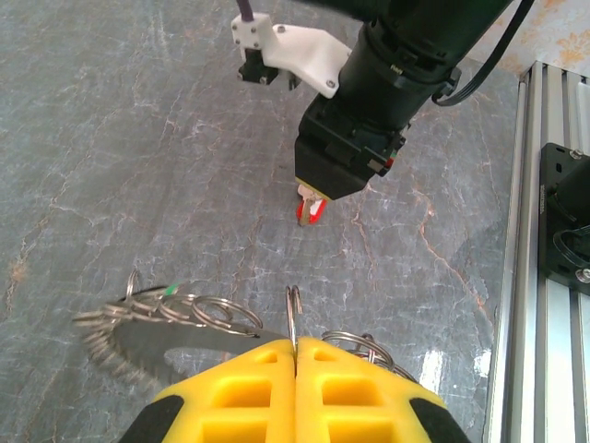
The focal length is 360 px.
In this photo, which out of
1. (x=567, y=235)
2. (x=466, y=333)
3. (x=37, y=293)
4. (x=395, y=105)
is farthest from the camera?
(x=567, y=235)

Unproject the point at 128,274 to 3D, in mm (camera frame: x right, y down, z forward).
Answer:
(-127, 41, 282)

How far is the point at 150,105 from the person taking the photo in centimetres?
39.3

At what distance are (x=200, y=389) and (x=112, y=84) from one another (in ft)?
1.399

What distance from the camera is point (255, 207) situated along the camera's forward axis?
0.336m

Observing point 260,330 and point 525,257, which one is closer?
point 260,330

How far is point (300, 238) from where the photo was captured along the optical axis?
1.061 feet

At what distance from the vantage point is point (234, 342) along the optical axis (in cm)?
26.4

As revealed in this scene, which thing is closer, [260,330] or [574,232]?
[260,330]

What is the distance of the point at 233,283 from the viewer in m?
0.290

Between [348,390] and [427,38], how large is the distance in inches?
6.94

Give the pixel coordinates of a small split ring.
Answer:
(291, 312)

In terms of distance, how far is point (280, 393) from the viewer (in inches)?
2.58

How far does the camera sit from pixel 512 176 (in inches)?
16.12

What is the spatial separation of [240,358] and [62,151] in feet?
1.136

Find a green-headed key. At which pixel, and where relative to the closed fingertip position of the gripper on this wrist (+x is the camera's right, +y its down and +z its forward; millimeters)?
(171, 291), offset (-92, 18, 183)

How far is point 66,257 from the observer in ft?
0.927

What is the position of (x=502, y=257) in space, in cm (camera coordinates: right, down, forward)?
(20.2, 3.3, 34.2)

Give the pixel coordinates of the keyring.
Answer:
[115,337]

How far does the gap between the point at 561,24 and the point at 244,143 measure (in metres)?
0.512
